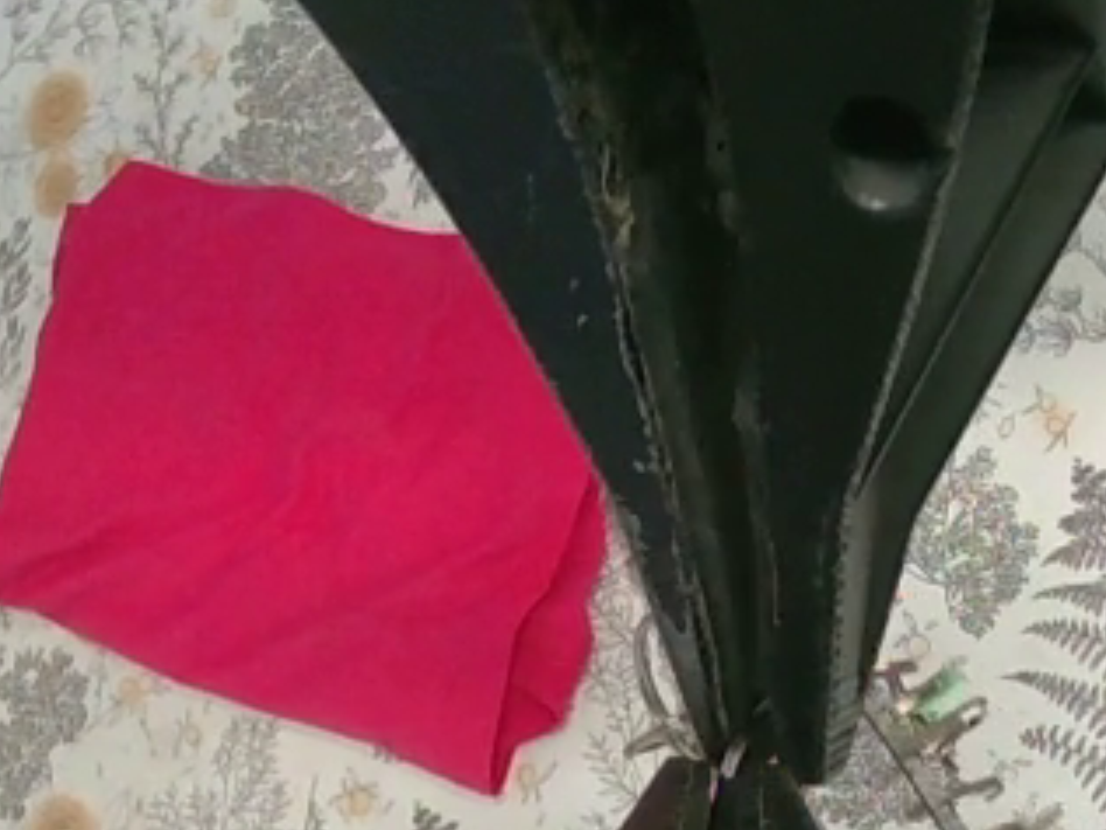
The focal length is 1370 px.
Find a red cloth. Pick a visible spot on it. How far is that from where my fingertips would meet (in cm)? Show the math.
Where the fingertips would meet: pixel (705, 788), depth ≈ 14.9 cm
Red cloth: pixel (299, 478), depth ≈ 58.3 cm
Ahead = object depth − fingertip depth = 58.3 − 14.9 = 43.4 cm
Right of the fingertips ≈ -18.5 cm
Down from the fingertips ≈ -7.8 cm
Straight-line distance = √(ahead² + right² + down²) = √(43.4² + (-18.5)² + (-7.8)²) = 47.8 cm
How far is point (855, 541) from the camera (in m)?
0.14
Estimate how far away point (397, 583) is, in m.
0.56
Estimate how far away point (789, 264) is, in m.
0.10
